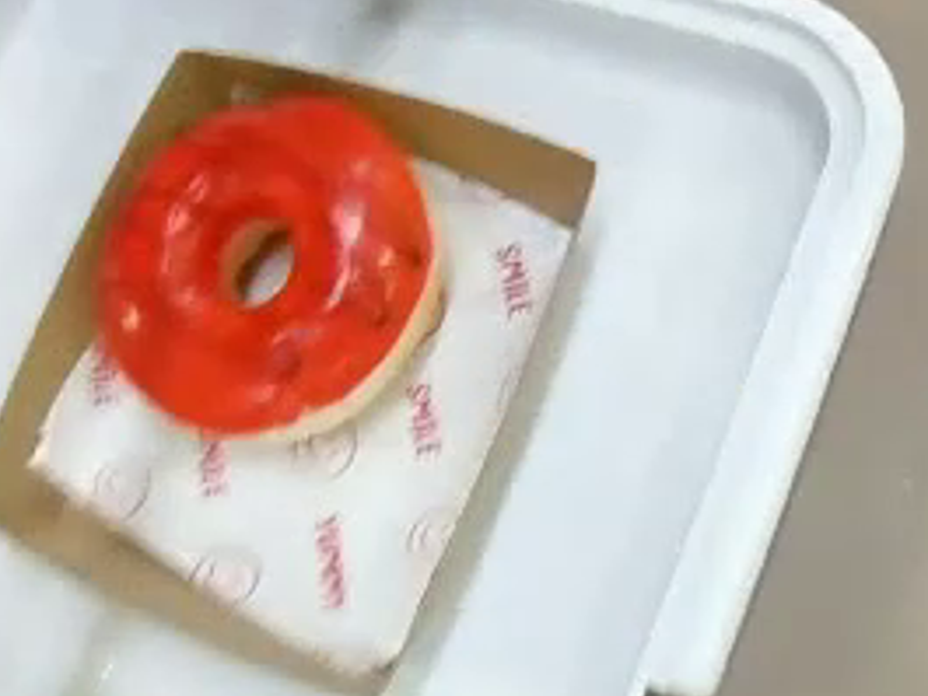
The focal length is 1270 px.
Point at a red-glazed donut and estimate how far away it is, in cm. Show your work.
Location: (306, 173)
Edge pixels: (146, 394), (393, 147)
Apparent size = √((393 − 146)² + (394 − 147)²) = 349 px
True size ≈ 9.0 cm
Distance = focal length × true size / apparent size = 1270 × 9.0 / 349 = 32.8 cm
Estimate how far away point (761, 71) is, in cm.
31.8
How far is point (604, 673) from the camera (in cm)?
30.9
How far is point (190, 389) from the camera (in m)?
0.309
